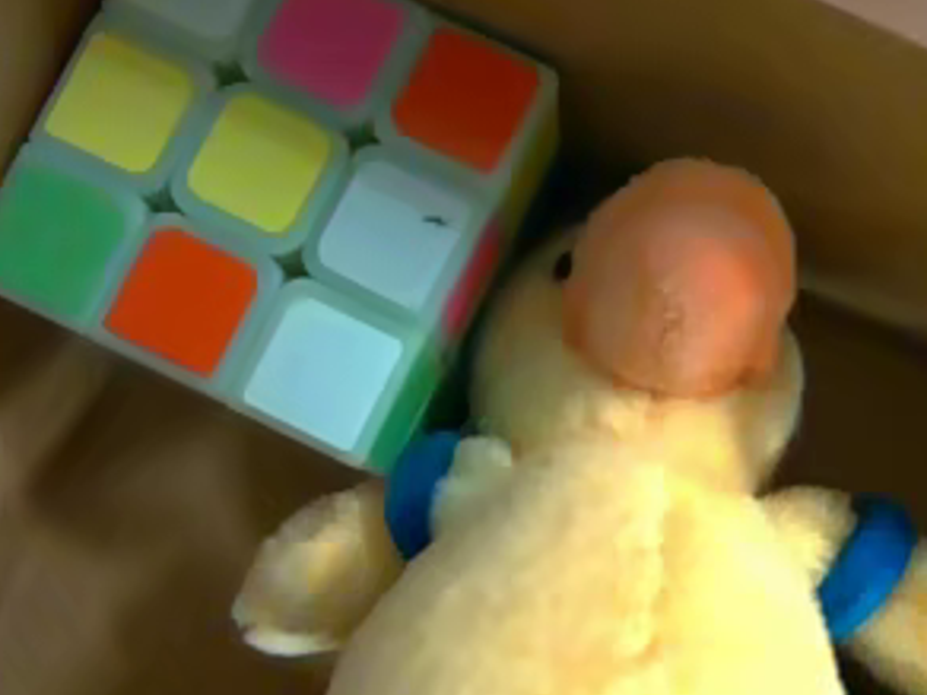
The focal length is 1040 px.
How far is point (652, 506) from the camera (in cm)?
11.8
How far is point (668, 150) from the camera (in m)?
0.141
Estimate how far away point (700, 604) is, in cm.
10.9
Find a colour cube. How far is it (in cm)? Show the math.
Position in the image: (277, 169)
Edges: (62, 79), (488, 284)
Size in the image = √((488 - 62)² + (284 - 79)²) = 473 px
Actual size ≈ 5.9 cm
Depth = focal length × actual size / size in the image = 1040 × 5.9 / 473 = 13.0 cm
